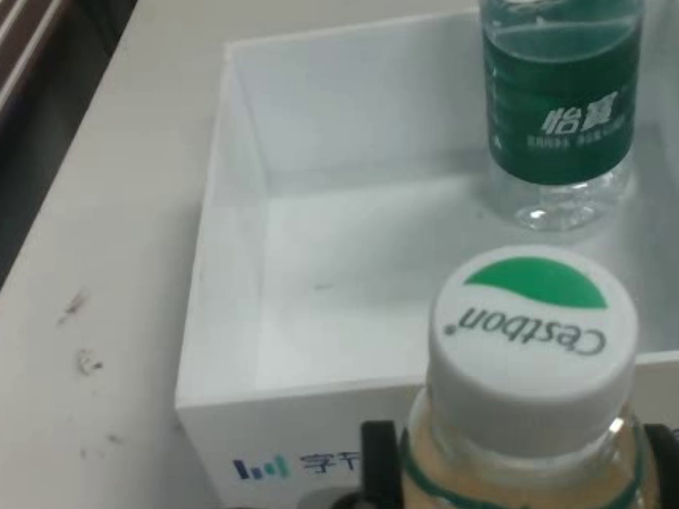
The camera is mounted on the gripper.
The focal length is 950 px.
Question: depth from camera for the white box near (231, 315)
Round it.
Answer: Approximately 15 inches.

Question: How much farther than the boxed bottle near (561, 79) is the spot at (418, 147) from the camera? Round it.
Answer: Approximately 4 inches.

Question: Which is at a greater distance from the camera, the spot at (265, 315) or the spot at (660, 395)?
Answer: The spot at (265, 315).

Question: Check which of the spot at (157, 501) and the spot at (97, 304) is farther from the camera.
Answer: The spot at (97, 304).

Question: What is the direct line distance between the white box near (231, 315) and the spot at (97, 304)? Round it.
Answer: Approximately 4 inches.

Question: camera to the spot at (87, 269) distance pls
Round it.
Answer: Approximately 18 inches.

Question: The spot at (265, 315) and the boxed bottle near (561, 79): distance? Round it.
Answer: Approximately 6 inches.

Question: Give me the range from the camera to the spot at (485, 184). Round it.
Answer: Approximately 18 inches.

